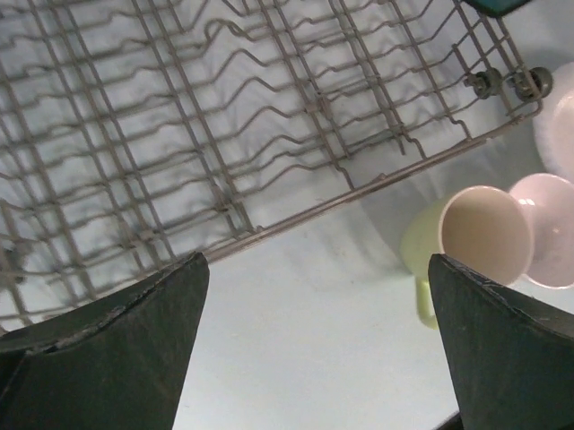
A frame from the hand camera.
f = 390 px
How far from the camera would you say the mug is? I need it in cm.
About 34.6 cm
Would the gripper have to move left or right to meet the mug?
Right
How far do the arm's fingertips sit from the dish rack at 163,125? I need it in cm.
About 27.4 cm
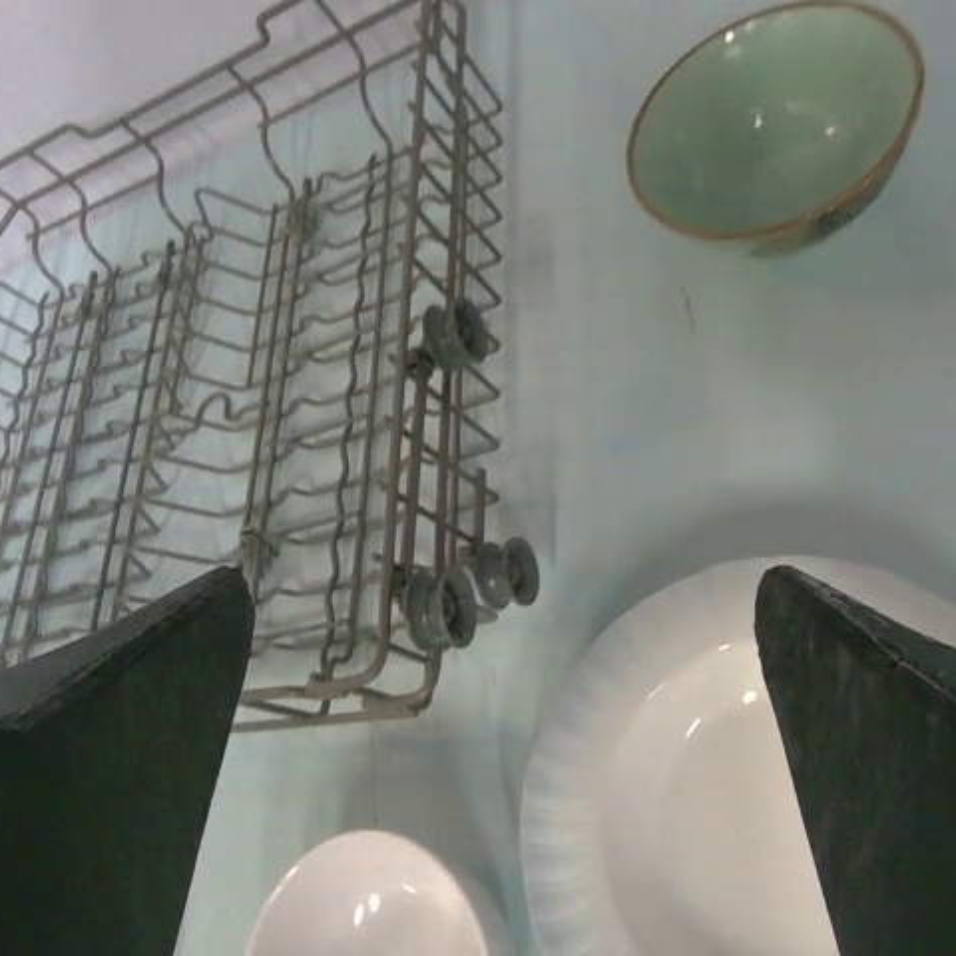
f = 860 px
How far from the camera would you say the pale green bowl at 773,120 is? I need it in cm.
About 38.5 cm
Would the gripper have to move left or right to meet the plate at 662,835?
Right
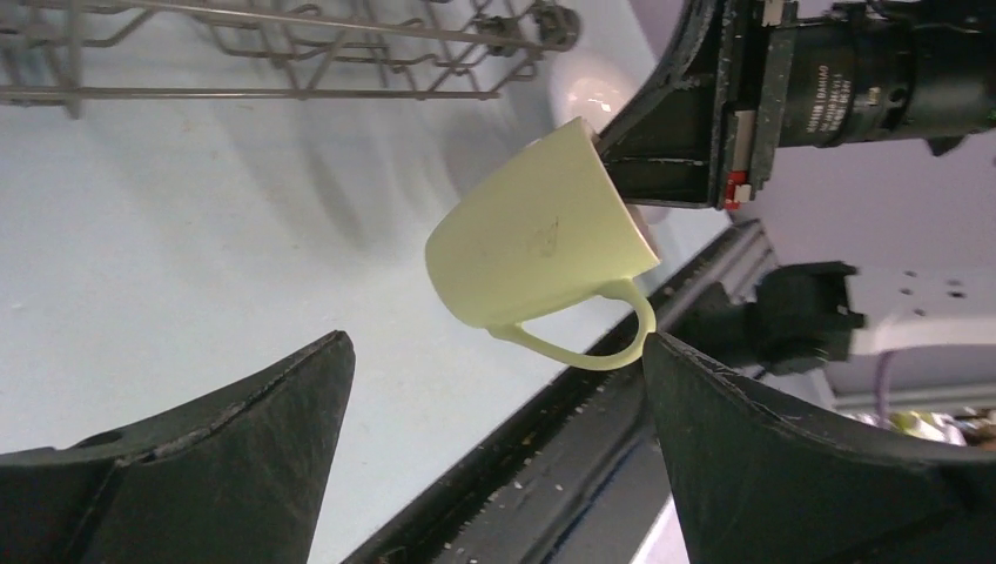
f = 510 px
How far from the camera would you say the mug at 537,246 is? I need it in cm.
About 22.8 cm
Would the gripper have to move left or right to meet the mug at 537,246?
Right
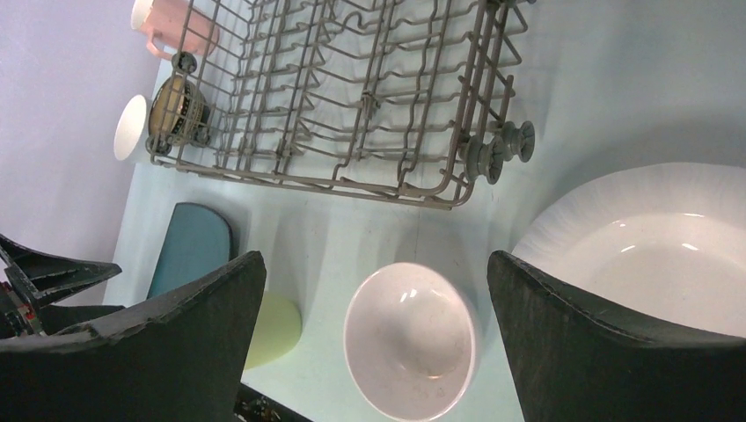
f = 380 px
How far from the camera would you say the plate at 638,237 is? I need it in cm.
About 22.8 cm
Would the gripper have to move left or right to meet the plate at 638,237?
Right
